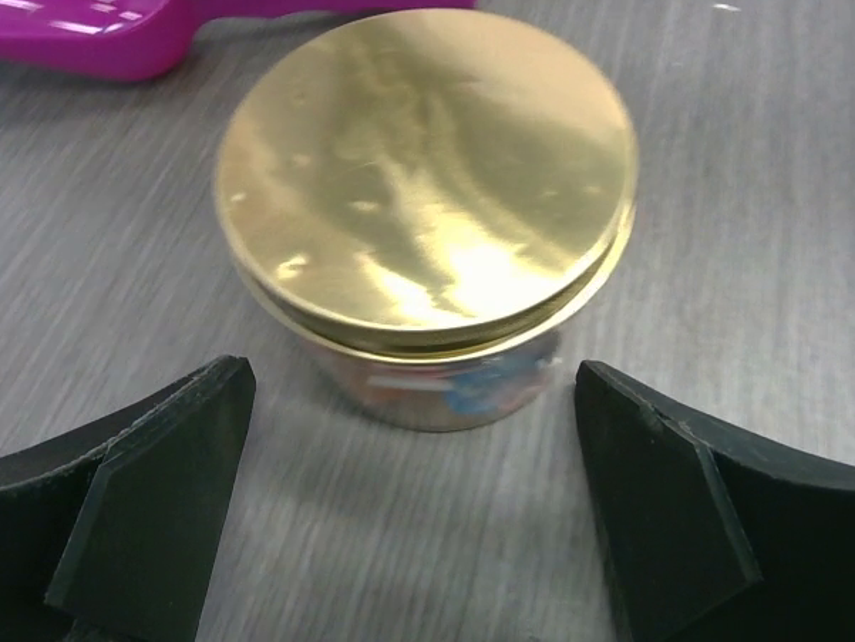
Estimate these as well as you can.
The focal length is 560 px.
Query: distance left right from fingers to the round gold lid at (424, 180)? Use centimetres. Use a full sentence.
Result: The left-right offset of the round gold lid at (424, 180) with respect to the end effector is 0.3 centimetres to the right.
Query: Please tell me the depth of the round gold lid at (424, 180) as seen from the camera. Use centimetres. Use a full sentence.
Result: The z-distance from the camera to the round gold lid at (424, 180) is 10.4 centimetres.
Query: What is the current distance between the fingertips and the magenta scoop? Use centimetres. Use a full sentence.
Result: The magenta scoop is located 18.1 centimetres from the end effector's fingertips.
